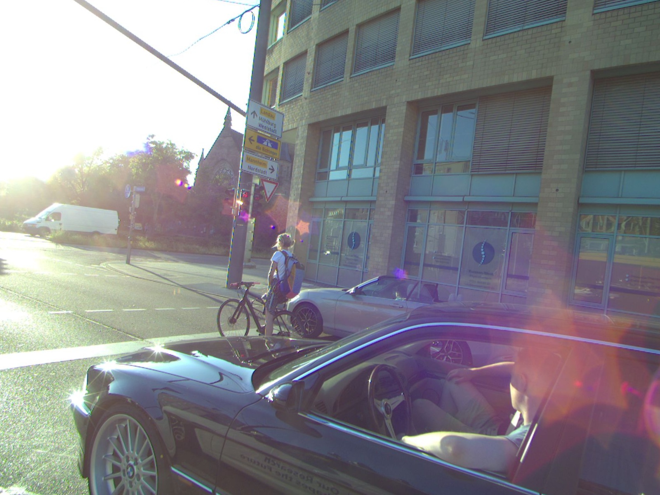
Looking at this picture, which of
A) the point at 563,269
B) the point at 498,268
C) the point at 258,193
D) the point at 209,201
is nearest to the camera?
the point at 563,269

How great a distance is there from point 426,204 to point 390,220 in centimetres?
137

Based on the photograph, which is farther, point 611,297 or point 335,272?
point 335,272

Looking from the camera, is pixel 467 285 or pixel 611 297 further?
pixel 467 285

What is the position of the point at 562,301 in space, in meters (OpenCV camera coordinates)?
(6.16, 1.37, 10.69)

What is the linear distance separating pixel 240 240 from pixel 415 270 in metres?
60.5

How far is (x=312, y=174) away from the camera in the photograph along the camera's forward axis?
1877cm

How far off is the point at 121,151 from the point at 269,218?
78.3ft

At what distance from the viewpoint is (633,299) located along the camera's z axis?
34.3ft

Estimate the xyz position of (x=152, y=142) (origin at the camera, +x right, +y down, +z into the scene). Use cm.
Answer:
(-2052, -1165, 4759)

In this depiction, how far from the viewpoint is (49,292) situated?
8.68m

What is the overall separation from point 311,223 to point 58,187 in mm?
78573

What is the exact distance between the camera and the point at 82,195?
263ft

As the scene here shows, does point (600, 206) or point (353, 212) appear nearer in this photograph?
point (600, 206)

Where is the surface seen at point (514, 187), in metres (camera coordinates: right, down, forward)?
(5.61, -1.75, 12.38)

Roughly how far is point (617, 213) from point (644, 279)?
1735mm

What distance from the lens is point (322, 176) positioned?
1941cm

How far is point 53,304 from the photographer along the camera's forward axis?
24.8 feet

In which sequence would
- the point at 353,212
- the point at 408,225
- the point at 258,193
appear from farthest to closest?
the point at 258,193 > the point at 353,212 > the point at 408,225

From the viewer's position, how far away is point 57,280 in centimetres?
1086

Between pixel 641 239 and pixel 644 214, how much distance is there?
606 mm

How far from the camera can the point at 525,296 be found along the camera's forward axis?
12.0m

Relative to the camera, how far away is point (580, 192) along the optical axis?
11153 millimetres
